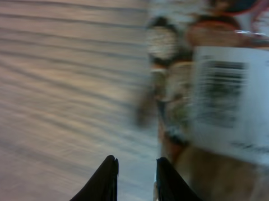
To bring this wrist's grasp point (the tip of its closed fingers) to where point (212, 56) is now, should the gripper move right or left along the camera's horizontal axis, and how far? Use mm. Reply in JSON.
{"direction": "right", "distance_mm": 34}

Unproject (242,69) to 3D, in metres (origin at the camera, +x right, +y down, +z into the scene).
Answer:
(0.051, -0.015, 0.083)

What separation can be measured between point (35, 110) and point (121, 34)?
0.275 ft

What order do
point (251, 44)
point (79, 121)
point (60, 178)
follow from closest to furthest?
1. point (251, 44)
2. point (79, 121)
3. point (60, 178)

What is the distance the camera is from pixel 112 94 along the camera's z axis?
0.109 metres

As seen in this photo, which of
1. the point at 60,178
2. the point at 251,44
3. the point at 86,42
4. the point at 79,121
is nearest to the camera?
the point at 251,44

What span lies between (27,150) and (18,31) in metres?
0.092

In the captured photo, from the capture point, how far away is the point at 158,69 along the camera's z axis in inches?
3.81

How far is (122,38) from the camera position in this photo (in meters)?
0.096

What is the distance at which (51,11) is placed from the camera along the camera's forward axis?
0.330ft

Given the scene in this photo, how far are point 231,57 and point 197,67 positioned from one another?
0.052 feet

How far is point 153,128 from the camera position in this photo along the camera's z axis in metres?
0.110

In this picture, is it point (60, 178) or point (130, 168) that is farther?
point (60, 178)

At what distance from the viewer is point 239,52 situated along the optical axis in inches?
3.24

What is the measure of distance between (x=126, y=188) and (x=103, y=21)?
115 mm

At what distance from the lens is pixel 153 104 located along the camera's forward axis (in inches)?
4.12

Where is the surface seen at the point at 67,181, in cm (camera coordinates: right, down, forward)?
(-5.5, 6.6, 15.1)

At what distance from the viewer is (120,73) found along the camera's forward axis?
10.3cm

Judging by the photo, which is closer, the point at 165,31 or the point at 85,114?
the point at 165,31

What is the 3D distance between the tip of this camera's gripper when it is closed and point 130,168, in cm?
3.6

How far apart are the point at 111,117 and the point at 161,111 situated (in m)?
0.033

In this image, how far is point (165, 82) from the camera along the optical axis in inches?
3.87

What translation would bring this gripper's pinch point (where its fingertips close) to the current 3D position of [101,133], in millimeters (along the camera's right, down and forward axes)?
(-26, -12, 28)

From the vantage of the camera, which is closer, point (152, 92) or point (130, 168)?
point (152, 92)

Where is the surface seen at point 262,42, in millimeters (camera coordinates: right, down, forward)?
(57, -26, 79)

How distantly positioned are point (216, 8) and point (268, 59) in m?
0.033

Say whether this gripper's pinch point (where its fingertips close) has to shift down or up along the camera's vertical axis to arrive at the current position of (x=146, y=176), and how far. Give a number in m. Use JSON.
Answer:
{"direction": "down", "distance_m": 0.018}
